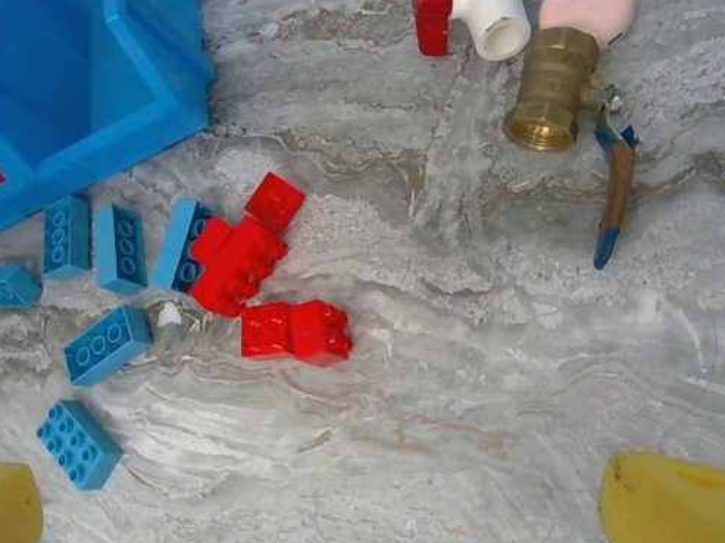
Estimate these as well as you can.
If the blue bricks were moved halfway toward the fitting, would it then be right of the fitting in the camera's view?
Answer: no
Should a hand pushing the fitting toward the gripper rest on its left side, camera's view?
Answer: no
If the gripper moves right in the camera's view, relative to the blue bricks is it heading toward it or away from it?
Answer: away from it
